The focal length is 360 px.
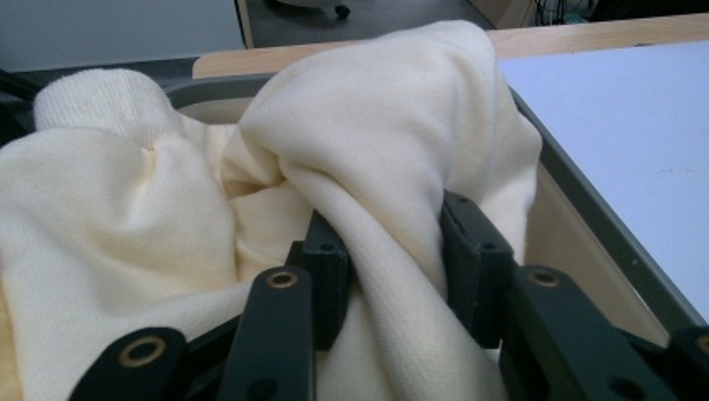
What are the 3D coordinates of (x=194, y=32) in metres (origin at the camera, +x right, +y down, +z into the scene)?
(-0.551, -0.581, 1.243)

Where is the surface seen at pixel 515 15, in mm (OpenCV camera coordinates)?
(726, -835, 1625)

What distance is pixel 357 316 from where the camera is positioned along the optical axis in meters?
0.081

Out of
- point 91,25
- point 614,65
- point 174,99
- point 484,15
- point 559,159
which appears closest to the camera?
point 559,159

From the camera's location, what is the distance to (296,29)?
159.8cm

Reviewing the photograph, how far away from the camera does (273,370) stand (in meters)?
0.051

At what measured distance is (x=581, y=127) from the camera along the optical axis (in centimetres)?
32.1

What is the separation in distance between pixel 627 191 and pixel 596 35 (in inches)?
11.58

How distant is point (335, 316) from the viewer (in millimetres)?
80

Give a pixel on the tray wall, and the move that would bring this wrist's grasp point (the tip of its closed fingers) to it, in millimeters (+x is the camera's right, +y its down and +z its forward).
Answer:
[586, 208], offset (89, -4, 41)

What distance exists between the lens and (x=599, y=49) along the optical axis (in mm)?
440

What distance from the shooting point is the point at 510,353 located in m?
0.072

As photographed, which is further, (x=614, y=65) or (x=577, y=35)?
(x=577, y=35)

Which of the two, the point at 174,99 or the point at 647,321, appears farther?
the point at 174,99

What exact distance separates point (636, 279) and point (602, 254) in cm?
1.5

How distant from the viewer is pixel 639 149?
307 millimetres

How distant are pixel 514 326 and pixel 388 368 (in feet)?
0.086

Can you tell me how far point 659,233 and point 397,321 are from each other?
0.275m
